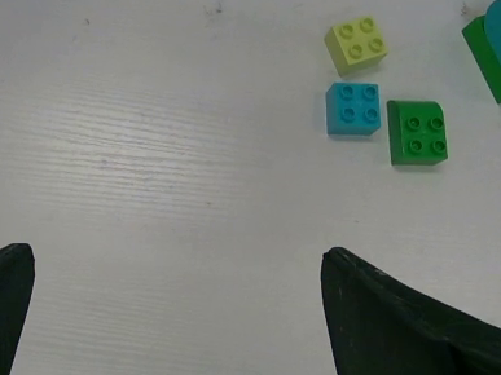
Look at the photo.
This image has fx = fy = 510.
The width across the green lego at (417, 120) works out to 3.5 centimeters.
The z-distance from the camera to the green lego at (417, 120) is 34.0 centimeters.
